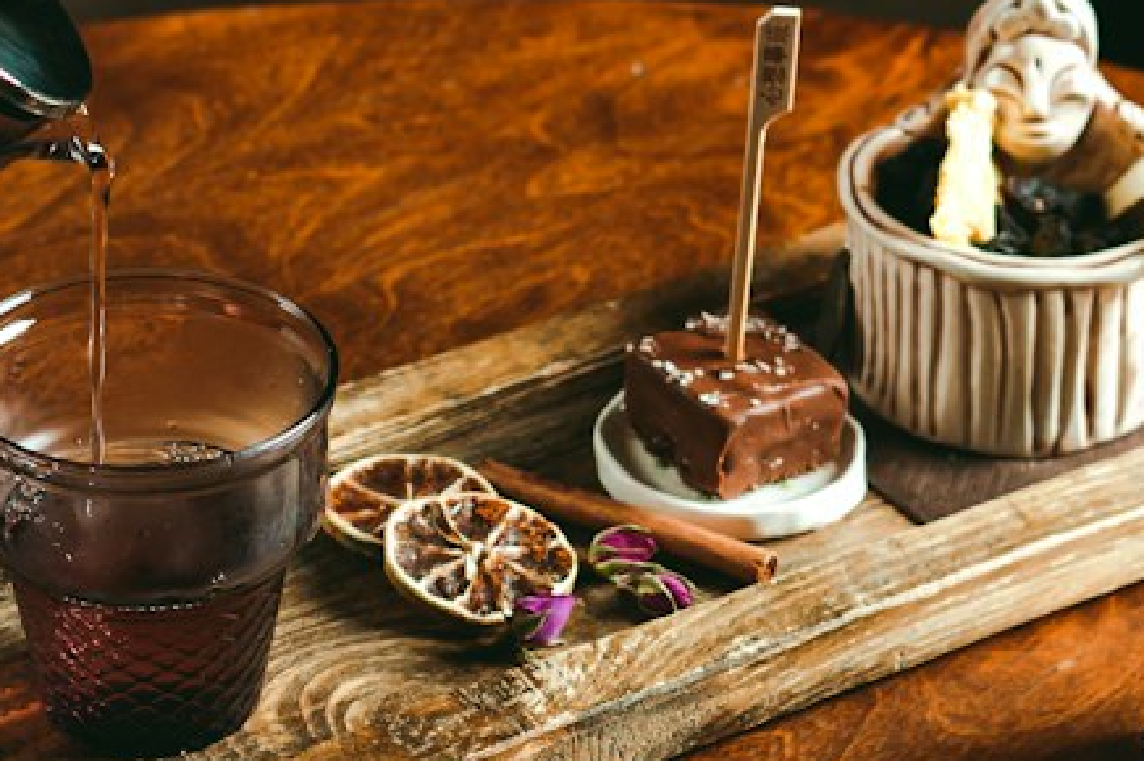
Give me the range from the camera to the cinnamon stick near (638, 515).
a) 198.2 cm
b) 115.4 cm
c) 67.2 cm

b) 115.4 cm

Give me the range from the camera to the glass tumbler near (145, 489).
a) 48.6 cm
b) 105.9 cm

b) 105.9 cm

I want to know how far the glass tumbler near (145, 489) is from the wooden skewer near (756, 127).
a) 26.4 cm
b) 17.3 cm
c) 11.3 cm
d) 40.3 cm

b) 17.3 cm

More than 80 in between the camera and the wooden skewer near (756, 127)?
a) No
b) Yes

a) No

